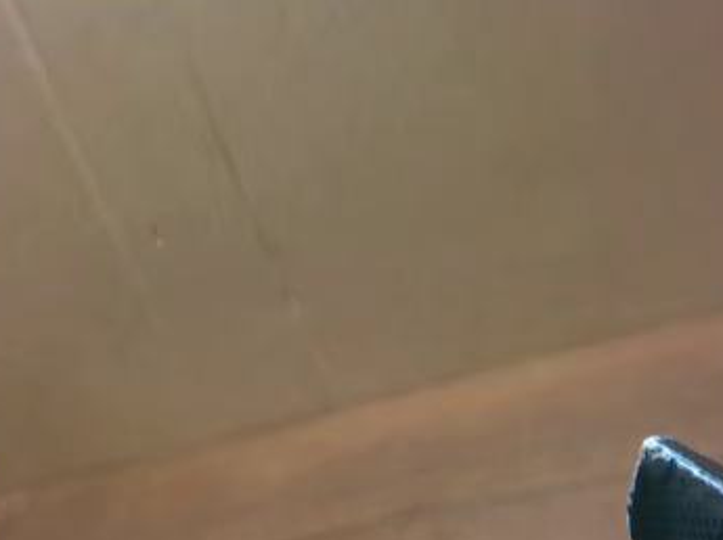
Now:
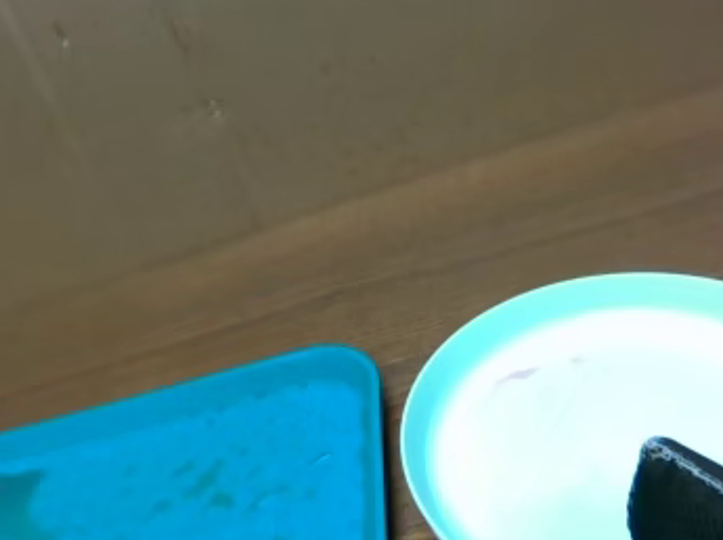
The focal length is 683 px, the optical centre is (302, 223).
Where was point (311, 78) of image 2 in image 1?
[385, 282]
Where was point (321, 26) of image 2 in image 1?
[398, 238]
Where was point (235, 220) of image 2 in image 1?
[307, 401]
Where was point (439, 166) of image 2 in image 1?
[502, 361]
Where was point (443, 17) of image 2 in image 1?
[511, 236]
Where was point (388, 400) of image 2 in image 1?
out of view
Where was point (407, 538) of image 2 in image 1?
out of view
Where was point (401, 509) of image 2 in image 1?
out of view
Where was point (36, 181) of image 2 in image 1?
[121, 357]
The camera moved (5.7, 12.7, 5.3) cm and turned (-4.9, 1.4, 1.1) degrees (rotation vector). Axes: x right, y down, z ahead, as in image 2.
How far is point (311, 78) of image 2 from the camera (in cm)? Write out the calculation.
Same point in image 1: (385, 282)
Lens distortion: small
With the camera's turn undone = (385, 282) rotated by (4.9, -1.4, -1.1) degrees = (368, 222)
Parallax in y = 222 − 78 = 144 px
Pixels from centre = 222 − 223 = -1 px
Depth = (focal length × move down − pixels from centre × move ahead) / parallax = (683 × 12.7 − (-1) × 5.3) / 144 = (8674.1 − (-5.3)) / 144 = 8679.4 / 144 = 60.3 cm
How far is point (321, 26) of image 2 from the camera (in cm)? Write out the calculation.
Same point in image 1: (398, 238)
Lens distortion: small
With the camera's turn undone = (398, 238) rotated by (4.9, -1.4, -1.1) degrees = (381, 178)
Parallax in y = 178 − 26 = 152 px
Pixels from centre = 178 − 223 = -45 px
Depth = (focal length × move down − pixels from centre × move ahead) / parallax = (683 × 12.7 − (-45) × 5.3) / 152 = (8674.1 − (-238.5)) / 152 = 8912.6 / 152 = 58.6 cm
